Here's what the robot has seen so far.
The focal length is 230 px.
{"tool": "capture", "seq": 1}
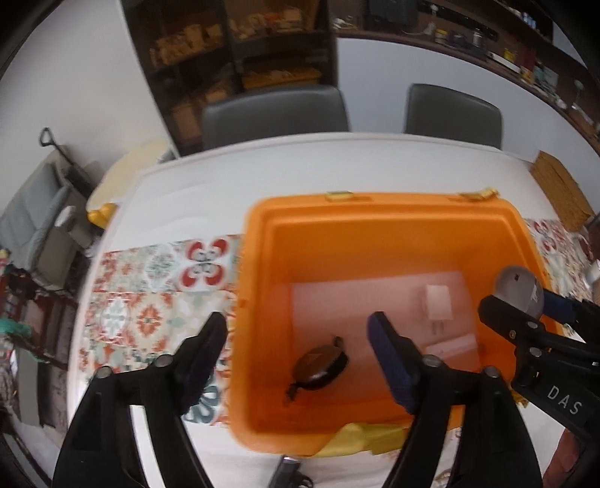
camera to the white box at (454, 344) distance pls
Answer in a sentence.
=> The white box at (454, 344) sits about 21.3 centimetres away.
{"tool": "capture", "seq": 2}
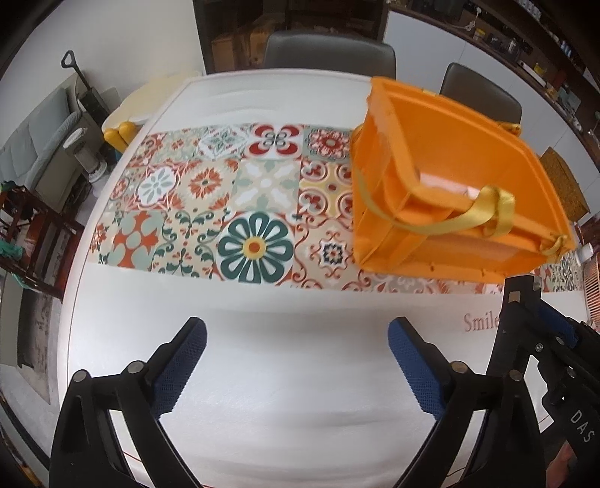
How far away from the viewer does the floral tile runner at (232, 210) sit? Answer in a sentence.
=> The floral tile runner at (232, 210) sits about 28.9 centimetres away.
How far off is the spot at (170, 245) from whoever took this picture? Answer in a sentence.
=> The depth is 26.7 centimetres.
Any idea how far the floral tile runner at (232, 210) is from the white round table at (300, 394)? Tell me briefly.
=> Close to 23.4 centimetres.
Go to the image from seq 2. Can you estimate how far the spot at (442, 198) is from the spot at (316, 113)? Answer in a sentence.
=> It comes to 35.5 centimetres.
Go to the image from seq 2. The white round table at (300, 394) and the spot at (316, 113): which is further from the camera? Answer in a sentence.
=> It would be the spot at (316, 113).
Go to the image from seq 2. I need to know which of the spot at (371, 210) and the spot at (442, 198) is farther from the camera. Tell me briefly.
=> Probably the spot at (371, 210).
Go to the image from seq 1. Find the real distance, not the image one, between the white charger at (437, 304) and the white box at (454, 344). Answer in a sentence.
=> The distance is about 5.5 centimetres.
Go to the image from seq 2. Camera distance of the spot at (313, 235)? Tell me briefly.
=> Around 27.6 centimetres.
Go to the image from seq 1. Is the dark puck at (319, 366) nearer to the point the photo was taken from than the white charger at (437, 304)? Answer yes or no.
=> yes
